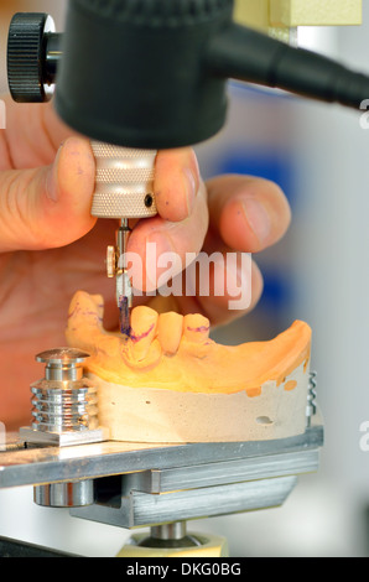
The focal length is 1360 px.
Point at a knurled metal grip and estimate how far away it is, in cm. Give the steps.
Location: (30, 57)
Edge pixels: (29, 102), (30, 13)
Size in the image = √((30 − 29)² + (102 − 13)²) = 89 px
True size ≈ 2.1 cm
Depth = focal length × true size / size in the image = 1360 × 2.1 / 89 = 32.1 cm
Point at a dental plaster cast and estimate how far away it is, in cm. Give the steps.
Location: (190, 378)
Edge pixels: (68, 343), (306, 400)
Size in the image = √((306 − 68)² + (400 − 343)²) = 245 px
True size ≈ 6.9 cm
Depth = focal length × true size / size in the image = 1360 × 6.9 / 245 = 38.3 cm
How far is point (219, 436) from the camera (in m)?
0.383
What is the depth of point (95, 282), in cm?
48.0
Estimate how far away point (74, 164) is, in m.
0.371
